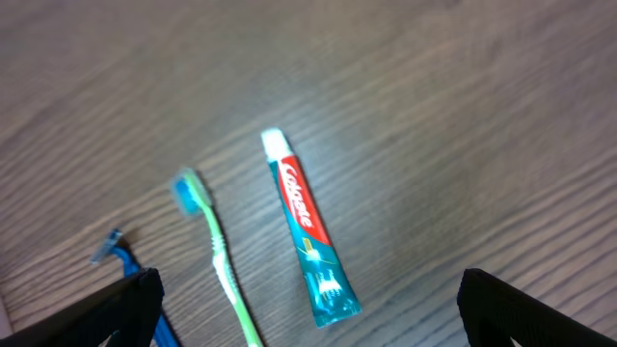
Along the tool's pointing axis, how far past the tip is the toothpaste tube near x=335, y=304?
approx. 92 mm
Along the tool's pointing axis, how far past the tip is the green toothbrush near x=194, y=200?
approx. 136 mm
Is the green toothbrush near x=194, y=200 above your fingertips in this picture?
yes
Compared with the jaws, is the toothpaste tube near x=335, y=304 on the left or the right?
right
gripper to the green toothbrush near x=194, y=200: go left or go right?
left
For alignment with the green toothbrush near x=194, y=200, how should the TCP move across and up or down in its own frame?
86 mm to the left / 48 mm down
